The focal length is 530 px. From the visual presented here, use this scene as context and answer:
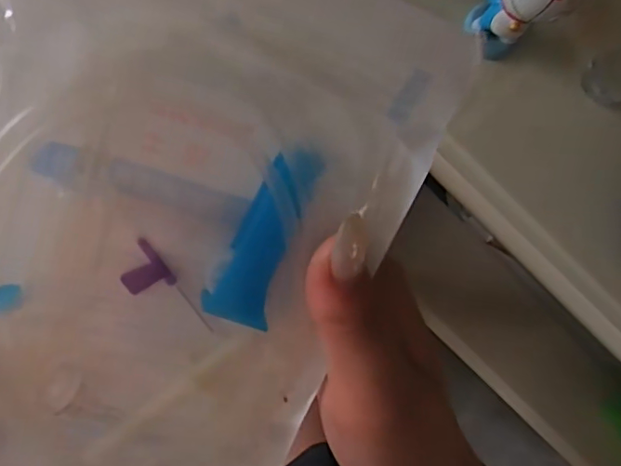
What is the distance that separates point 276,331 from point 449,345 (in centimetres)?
62.8

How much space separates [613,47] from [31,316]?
345mm

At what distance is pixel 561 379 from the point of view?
0.676 meters

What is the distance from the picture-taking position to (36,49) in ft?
0.340

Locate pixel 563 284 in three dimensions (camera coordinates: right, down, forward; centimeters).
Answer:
(16.3, 3.2, 35.9)

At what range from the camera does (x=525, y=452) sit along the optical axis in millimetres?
805

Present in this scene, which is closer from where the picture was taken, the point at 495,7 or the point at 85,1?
the point at 85,1

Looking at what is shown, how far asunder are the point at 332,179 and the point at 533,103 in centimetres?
25.3

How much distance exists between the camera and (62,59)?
10.8cm

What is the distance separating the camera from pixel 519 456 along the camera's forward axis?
0.813m

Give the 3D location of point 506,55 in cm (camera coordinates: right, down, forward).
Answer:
(12.0, -11.0, 32.9)

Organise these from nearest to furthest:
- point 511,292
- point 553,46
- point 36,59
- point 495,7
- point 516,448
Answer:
1. point 36,59
2. point 495,7
3. point 553,46
4. point 511,292
5. point 516,448

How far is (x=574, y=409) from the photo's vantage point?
2.268 feet

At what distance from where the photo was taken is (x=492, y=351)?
745 mm

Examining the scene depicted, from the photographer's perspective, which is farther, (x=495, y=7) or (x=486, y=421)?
(x=486, y=421)

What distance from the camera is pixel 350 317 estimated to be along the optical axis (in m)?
0.134

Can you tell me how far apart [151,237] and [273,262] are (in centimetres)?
3.3

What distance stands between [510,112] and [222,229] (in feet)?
0.840

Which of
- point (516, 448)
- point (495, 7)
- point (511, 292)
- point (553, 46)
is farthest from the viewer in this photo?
point (516, 448)

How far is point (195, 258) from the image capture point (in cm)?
14.3

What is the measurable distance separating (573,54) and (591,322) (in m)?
0.175

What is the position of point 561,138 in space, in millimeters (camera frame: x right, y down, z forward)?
(159, -62, 348)

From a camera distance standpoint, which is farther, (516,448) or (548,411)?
(516,448)
